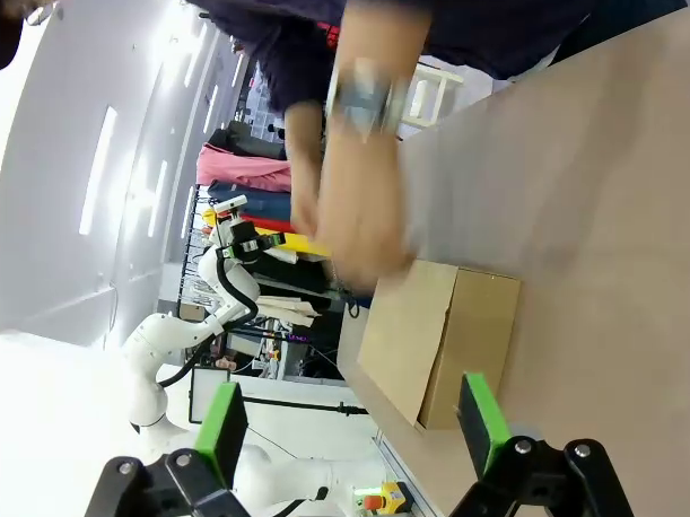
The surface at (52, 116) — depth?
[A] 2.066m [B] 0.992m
[A]
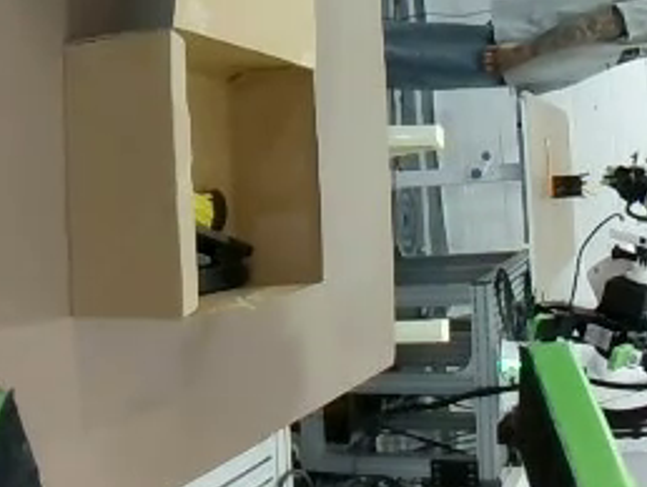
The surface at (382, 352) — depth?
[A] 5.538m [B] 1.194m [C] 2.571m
[B]
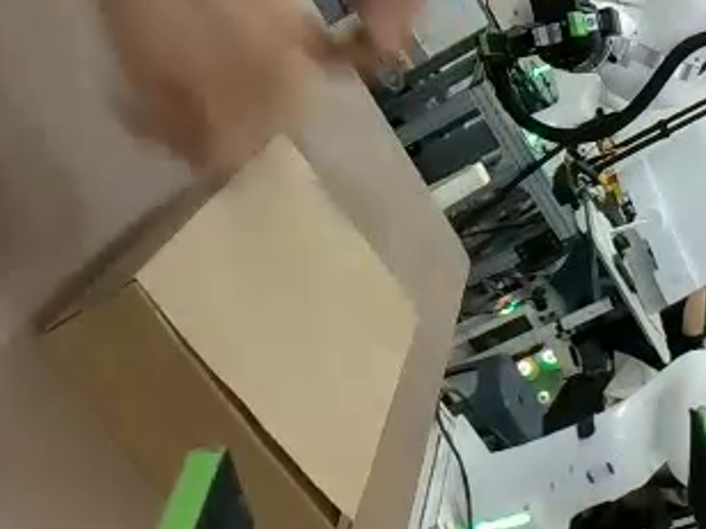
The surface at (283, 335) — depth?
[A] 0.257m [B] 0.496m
[B]
